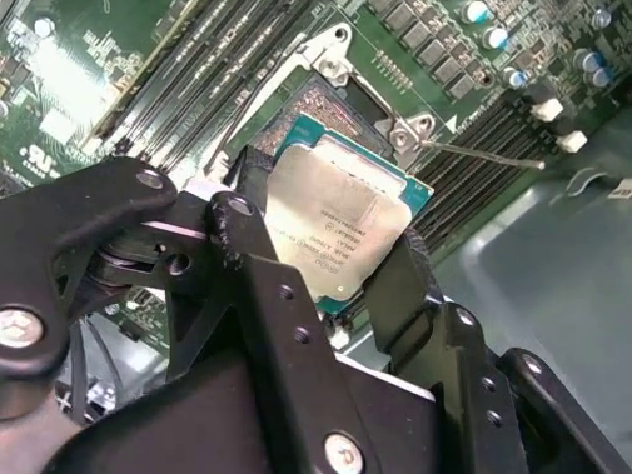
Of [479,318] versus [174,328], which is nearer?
[174,328]

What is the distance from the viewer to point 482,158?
24.3 cm

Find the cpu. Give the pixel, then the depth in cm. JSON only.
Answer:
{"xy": [344, 225], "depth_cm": 14.8}

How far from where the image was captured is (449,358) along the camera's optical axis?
0.105m

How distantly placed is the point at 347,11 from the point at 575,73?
109 millimetres

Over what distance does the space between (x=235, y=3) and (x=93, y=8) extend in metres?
0.060

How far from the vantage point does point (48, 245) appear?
0.074 metres

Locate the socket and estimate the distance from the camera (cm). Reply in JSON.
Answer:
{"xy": [326, 99], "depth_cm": 22.3}

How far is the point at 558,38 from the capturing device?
0.223 meters

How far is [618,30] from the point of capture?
8.82 inches

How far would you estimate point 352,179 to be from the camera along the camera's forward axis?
0.141 meters

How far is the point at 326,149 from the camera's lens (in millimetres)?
139

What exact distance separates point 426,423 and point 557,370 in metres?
0.116

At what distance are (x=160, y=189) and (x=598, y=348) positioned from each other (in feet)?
0.519

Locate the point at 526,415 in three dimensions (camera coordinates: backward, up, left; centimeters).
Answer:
(-11.1, -4.0, -4.6)

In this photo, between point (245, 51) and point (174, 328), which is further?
point (245, 51)

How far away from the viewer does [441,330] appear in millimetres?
118

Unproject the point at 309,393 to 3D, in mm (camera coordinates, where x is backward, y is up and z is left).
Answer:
(-70, -22, 1)

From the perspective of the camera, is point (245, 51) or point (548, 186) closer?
point (245, 51)
